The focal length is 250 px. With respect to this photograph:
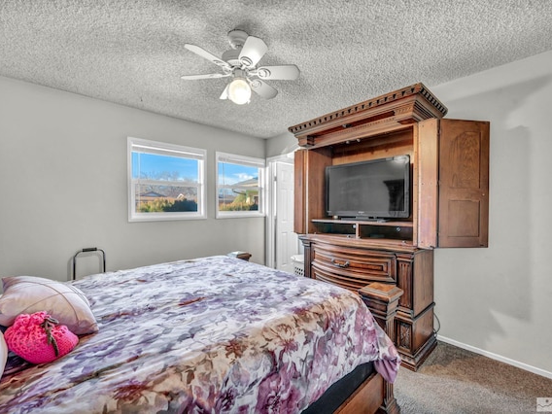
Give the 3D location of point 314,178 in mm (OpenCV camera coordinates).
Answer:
(480, -355, 3121)

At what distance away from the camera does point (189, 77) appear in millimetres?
1901

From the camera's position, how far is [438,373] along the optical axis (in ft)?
6.61

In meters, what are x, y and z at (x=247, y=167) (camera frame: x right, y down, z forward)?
(-0.49, -0.69, 4.48)

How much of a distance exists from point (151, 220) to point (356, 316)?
287cm

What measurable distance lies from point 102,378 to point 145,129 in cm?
316

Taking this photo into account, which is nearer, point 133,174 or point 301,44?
point 301,44

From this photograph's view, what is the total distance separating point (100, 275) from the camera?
6.38 ft

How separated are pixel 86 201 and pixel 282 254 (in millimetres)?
2969

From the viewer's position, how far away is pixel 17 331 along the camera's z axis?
2.97ft

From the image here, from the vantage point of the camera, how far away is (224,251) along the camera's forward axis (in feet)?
13.3

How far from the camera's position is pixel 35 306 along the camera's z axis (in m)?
1.03

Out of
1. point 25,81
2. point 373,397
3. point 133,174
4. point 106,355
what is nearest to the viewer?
point 106,355

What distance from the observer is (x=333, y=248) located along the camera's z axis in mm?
2597

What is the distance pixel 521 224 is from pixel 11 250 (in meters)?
4.61

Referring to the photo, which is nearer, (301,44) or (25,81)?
(301,44)

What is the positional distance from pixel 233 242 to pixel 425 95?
3.22 meters

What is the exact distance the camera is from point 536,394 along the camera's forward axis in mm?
1756

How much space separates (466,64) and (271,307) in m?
2.57

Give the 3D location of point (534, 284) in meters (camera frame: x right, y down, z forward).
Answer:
(2.11, 0.63, 2.00)

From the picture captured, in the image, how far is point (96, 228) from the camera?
298cm

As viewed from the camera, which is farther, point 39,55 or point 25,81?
point 25,81

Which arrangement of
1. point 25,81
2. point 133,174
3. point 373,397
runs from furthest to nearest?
point 133,174, point 25,81, point 373,397
